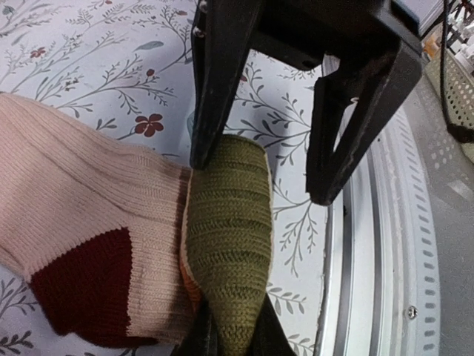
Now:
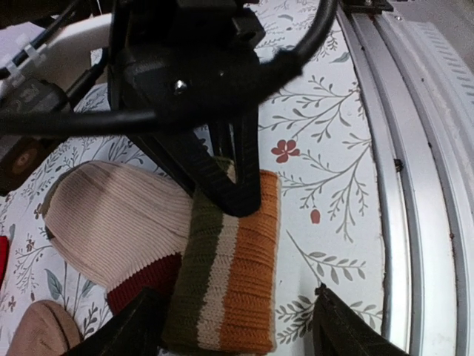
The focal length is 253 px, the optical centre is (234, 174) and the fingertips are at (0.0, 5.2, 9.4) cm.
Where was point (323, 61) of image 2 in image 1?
[298, 83]
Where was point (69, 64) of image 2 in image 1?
out of view
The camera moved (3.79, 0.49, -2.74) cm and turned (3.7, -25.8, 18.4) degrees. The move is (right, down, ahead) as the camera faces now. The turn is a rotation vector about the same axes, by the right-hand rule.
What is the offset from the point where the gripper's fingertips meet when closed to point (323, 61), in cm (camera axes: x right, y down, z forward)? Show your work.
Same point in image 1: (298, 83)
Lens distortion: too large to triangulate
Estimated depth ≈ 20.4 cm
Right of the camera ≈ 8.0 cm
Down from the camera ≈ -10.2 cm
Offset = (right, down, depth) − fingertips = (8.0, -10.2, 20.4) − (0.0, 5.2, 9.4) = (8.0, -15.4, 11.0) cm
Between the fingers? no
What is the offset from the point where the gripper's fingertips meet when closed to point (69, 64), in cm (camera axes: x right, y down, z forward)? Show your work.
Same point in image 1: out of view, so can't triangulate
Estimated depth ≈ 9.0 cm
Right of the camera ≈ -7.5 cm
Down from the camera ≈ -4.9 cm
Offset = (right, down, depth) − fingertips = (-7.5, -4.9, 9.0) − (0.0, 5.2, 9.4) = (-7.5, -10.1, -0.4) cm
Between the fingers? no
